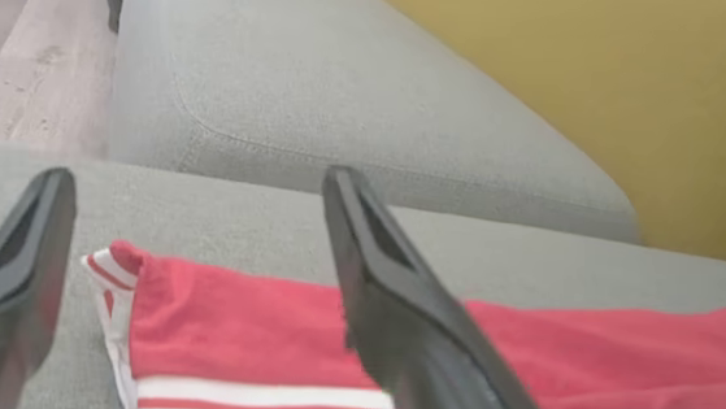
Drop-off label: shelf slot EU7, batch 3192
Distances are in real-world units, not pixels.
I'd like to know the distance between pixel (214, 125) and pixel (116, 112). 12.9 inches.
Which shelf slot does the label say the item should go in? The label says it should go in shelf slot EU7.
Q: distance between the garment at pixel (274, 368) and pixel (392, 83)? 22.7 inches.
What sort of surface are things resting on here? They are resting on a grey, fabric-covered surface that looks like a sofa seat.
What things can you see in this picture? A garment, a sofa, gripper fingers, a wall and some floor.
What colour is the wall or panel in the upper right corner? It is a mustard yellow.
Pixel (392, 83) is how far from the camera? 30.4 inches.
